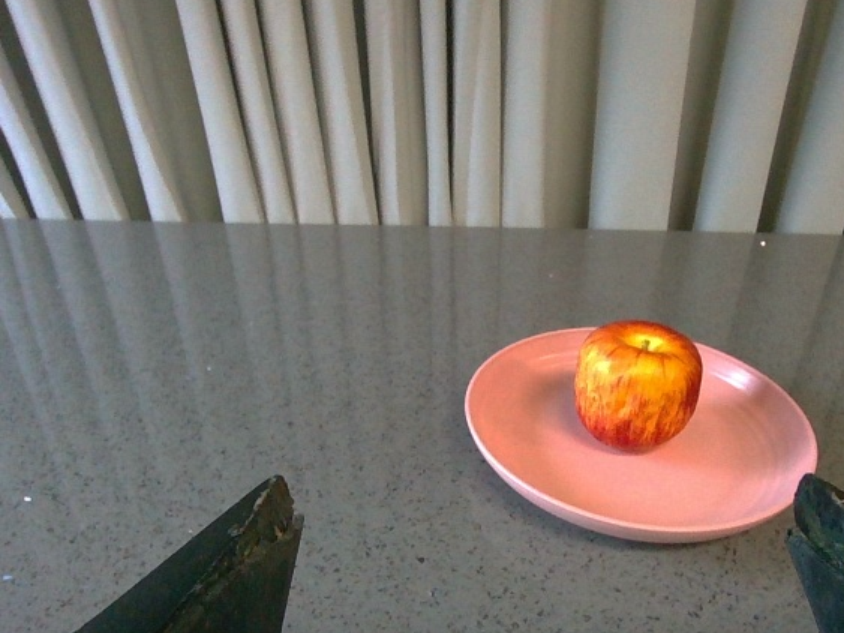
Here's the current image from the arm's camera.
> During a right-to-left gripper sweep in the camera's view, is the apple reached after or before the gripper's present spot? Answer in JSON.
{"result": "before"}
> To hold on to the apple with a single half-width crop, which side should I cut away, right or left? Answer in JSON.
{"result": "left"}
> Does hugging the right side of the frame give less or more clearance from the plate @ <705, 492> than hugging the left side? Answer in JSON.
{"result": "less"}
